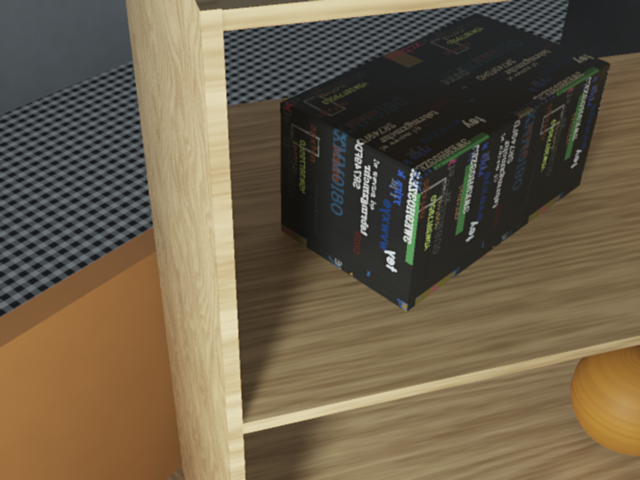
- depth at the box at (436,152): 314 mm
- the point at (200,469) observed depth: 460 mm
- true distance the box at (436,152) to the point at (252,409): 114 mm
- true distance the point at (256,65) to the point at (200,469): 2339 mm
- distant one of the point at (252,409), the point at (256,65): the point at (256,65)
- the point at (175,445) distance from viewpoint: 631 mm
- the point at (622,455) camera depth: 475 mm
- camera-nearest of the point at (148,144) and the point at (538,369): the point at (148,144)
